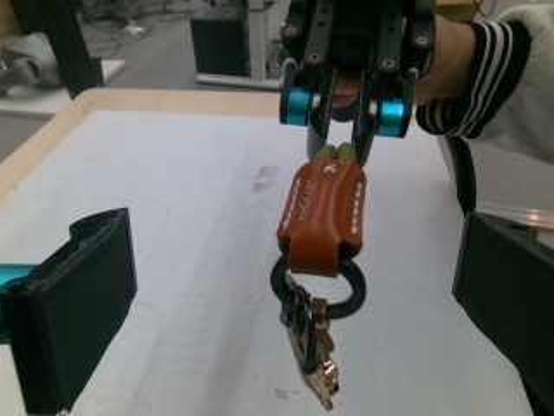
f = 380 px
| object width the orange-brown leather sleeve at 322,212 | 2.2 centimetres. |
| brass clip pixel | 314,352 |
